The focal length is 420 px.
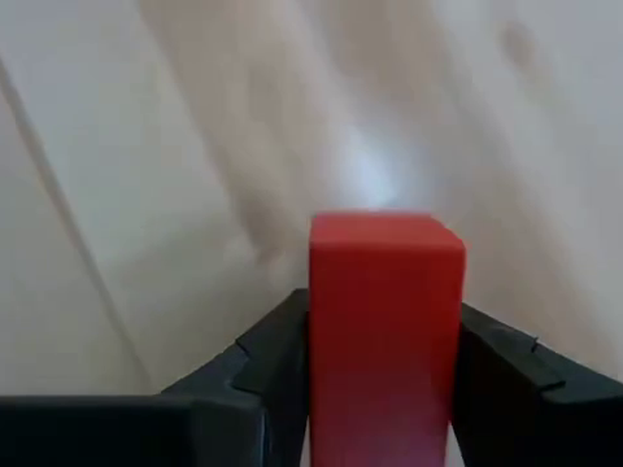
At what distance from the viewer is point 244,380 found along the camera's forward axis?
6.3 cm

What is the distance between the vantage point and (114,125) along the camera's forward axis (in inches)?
5.08

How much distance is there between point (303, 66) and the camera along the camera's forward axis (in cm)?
13.0

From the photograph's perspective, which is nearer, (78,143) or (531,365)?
(531,365)

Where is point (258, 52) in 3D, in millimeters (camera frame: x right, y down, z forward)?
(-16, -55, 131)

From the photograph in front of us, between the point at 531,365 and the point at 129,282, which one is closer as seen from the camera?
the point at 531,365

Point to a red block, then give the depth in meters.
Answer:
(386, 323), 0.081 meters

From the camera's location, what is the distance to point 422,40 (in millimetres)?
131

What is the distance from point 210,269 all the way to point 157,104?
0.052m

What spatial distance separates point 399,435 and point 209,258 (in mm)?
71

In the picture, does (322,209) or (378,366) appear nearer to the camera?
(378,366)

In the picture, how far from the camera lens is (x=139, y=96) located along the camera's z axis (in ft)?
0.426

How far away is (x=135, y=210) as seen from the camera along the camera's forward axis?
127 millimetres

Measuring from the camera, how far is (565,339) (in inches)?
4.80

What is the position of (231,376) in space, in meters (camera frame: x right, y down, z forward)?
(-0.012, 0.021, 0.063)

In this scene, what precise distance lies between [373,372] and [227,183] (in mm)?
72

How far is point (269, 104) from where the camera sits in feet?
0.424
